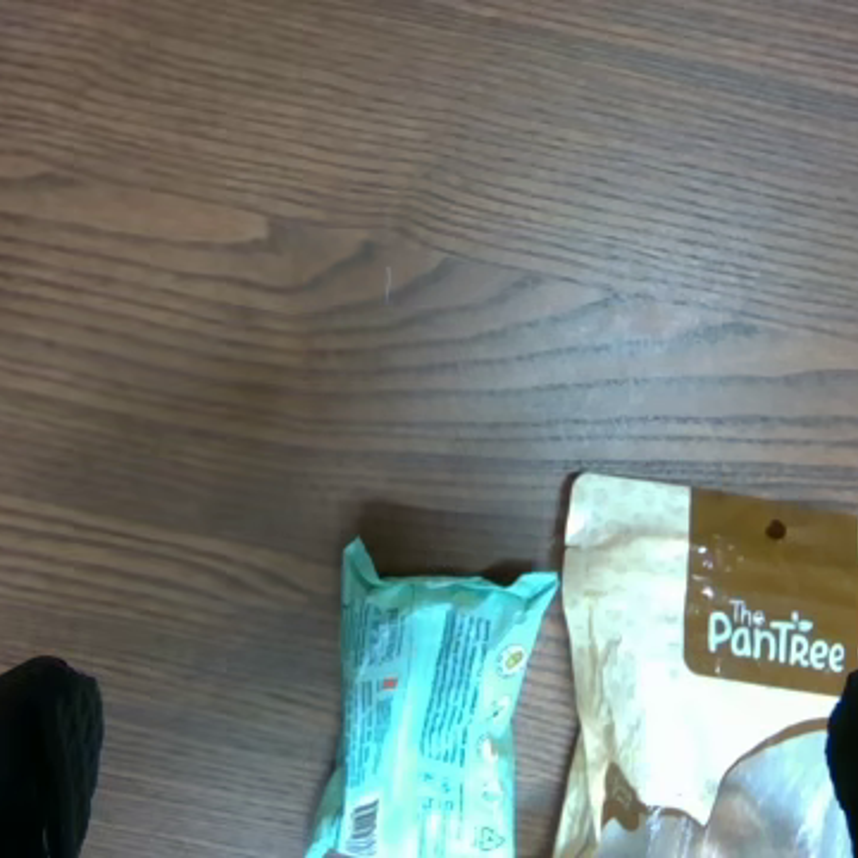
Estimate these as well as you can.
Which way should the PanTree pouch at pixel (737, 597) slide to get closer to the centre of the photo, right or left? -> Left.
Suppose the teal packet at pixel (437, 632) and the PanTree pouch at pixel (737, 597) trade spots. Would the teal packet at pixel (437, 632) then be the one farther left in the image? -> No.
